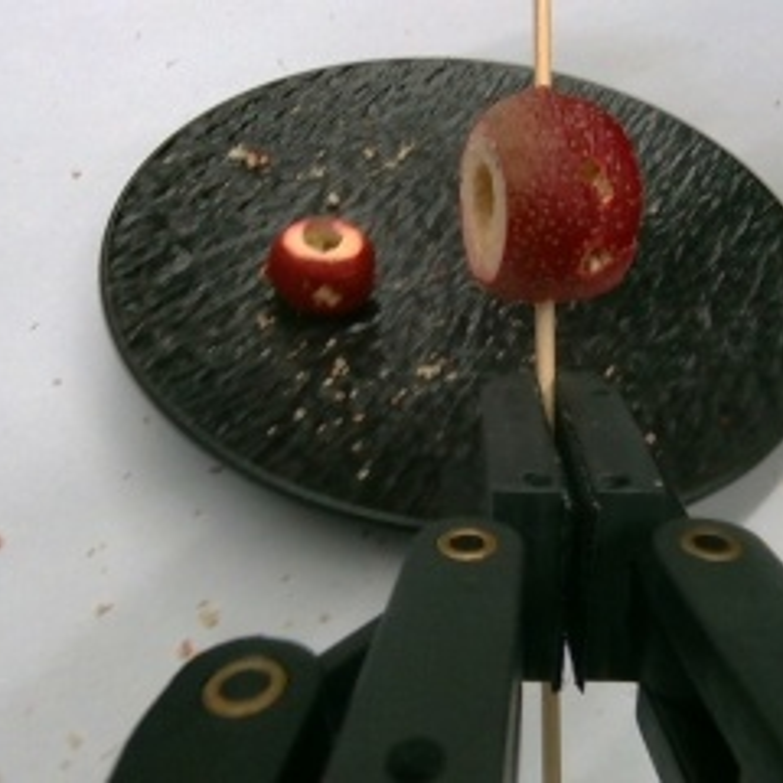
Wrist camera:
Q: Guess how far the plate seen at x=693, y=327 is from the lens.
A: Depth: 206 mm.
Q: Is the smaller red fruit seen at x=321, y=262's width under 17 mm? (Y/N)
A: N
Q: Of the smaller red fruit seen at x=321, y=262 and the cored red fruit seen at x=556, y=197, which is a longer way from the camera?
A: Farther: the smaller red fruit
